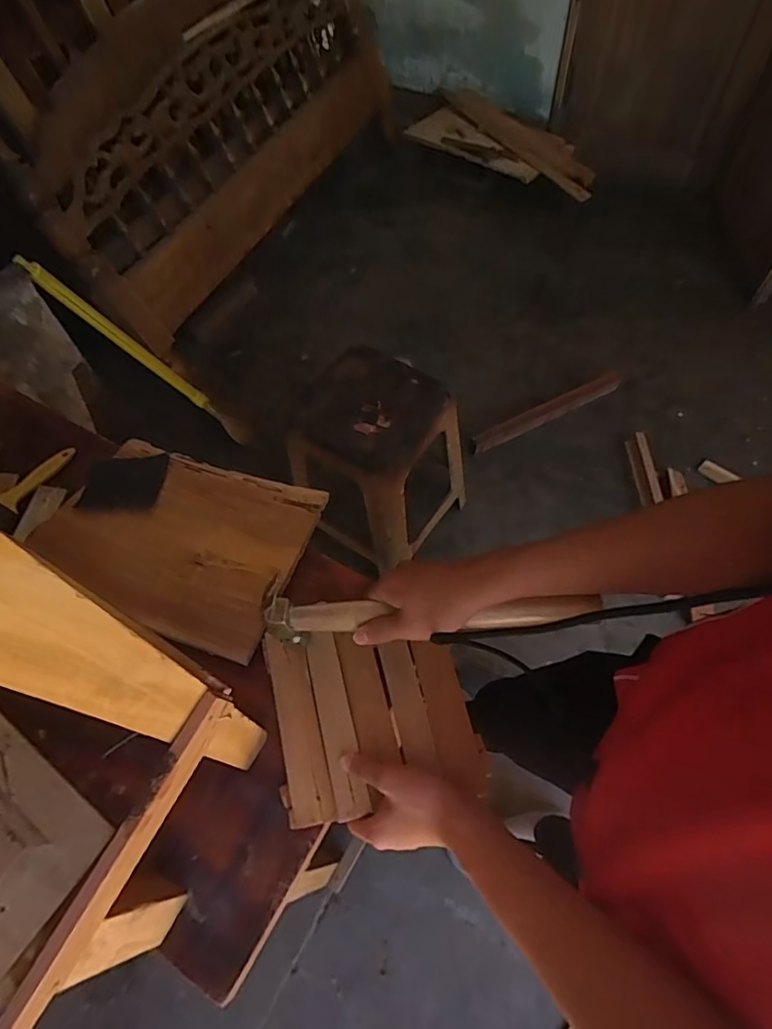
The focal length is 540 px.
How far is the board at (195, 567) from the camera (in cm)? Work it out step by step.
Endpoints: (32, 530), (259, 642)
Physical size ~ 30.9 cm
Size in pixels = sqrt((259 - 32)**2 + (642 - 530)**2) = 253 px
Depth = focal length * physical size / size in pixels = 540 * 30.9 / 253 = 66.0 cm
